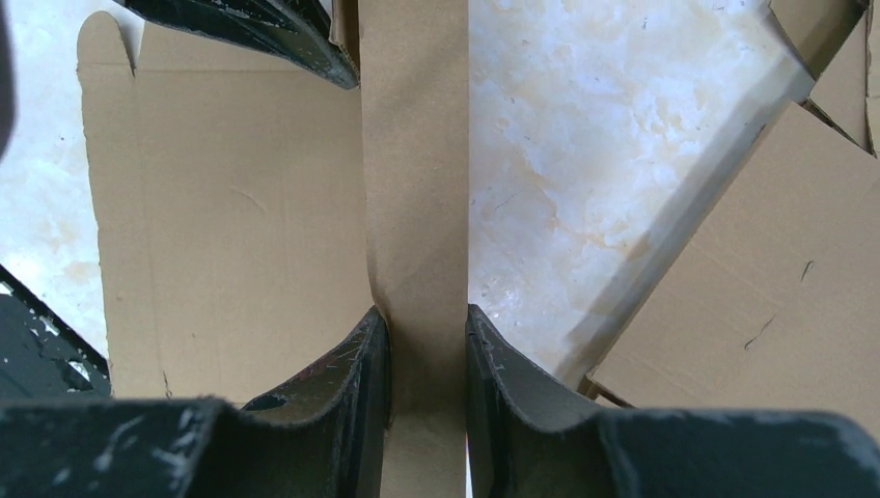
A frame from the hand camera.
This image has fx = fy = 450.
is the plain brown corrugated paper box at pixel x=230, y=166 more right than the gripper fingers

No.

Side of the cardboard at pixel x=677, y=363 with respect to the end effector: left or right? Use a full sentence.

The side of the gripper that the cardboard at pixel x=677, y=363 is on is the right.

Would moving the gripper 1.2 cm in its pointing direction leave it still before the cardboard at pixel x=677, y=363?

Yes.

I need the approach-axis distance from the fingertips to the plain brown corrugated paper box at pixel x=230, y=166. Answer in cm. Round it. Use a full sentence.

The remaining forward travel before the fingers are even with the plain brown corrugated paper box at pixel x=230, y=166 is 12 cm.

